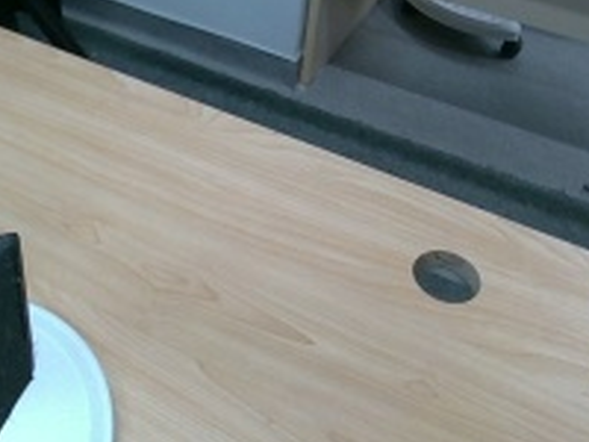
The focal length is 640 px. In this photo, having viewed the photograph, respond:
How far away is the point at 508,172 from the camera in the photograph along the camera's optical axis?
58.52 inches

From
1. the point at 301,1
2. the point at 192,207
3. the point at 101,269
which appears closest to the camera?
the point at 101,269

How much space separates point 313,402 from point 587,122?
151.6 centimetres

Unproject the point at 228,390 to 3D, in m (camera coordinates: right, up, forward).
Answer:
(-0.040, -0.102, 0.383)

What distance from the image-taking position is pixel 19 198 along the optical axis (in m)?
0.47

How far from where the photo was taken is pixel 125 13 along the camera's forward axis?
5.680ft

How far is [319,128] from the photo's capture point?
1.53m

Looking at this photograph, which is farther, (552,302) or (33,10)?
(33,10)

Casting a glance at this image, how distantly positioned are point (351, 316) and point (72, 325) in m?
0.18

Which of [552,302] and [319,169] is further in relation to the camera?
[319,169]

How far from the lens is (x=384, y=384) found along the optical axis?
1.307 feet

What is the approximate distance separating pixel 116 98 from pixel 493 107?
4.249 ft

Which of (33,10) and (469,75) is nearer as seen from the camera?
(33,10)

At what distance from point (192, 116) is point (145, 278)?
18.8 centimetres

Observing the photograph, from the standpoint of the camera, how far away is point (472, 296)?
45.7cm

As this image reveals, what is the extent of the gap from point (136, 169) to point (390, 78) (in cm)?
130.7

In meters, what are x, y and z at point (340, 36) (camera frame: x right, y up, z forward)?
(0.123, 0.503, 1.756)

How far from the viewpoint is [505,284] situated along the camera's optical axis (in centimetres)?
46.9

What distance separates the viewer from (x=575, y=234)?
136.8cm

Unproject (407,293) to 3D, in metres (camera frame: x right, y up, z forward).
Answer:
(0.079, -0.051, 0.453)

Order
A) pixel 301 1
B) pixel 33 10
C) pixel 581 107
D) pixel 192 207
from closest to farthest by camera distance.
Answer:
pixel 192 207
pixel 33 10
pixel 301 1
pixel 581 107

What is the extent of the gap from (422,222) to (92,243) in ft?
0.82

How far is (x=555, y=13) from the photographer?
4.300ft
